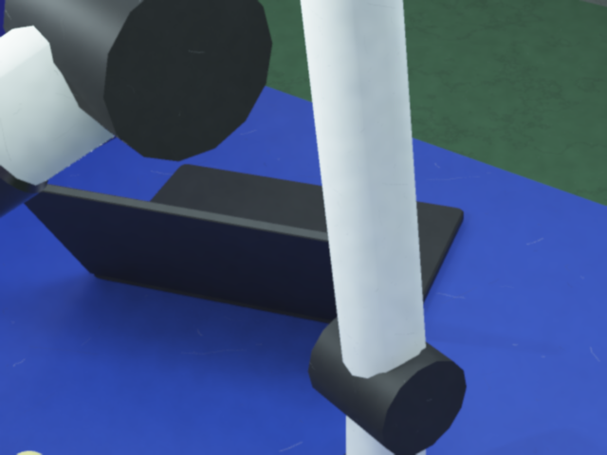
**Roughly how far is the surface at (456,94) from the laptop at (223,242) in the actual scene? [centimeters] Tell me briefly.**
About 235.5 centimeters.

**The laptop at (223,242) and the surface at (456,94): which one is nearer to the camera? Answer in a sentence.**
The laptop at (223,242) is closest.

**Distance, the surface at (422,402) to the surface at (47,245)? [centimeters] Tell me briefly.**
Around 57.1 centimeters, point to point.

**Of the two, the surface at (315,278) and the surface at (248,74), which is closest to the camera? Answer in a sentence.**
The surface at (248,74) is closest.

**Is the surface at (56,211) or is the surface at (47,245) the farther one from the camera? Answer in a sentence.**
The surface at (47,245) lies farther out.

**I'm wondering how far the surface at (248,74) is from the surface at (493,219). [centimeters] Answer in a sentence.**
That's roughly 87.1 centimeters.

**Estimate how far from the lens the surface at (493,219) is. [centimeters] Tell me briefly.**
136.5 centimeters.

